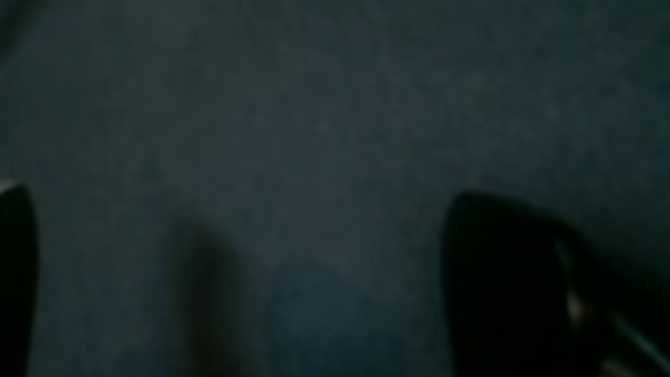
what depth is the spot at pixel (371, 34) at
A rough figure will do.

15cm from the camera.

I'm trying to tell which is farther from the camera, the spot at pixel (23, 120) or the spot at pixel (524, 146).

The spot at pixel (23, 120), by depth.

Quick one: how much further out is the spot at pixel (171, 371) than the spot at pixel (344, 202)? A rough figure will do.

The gap is 3cm.

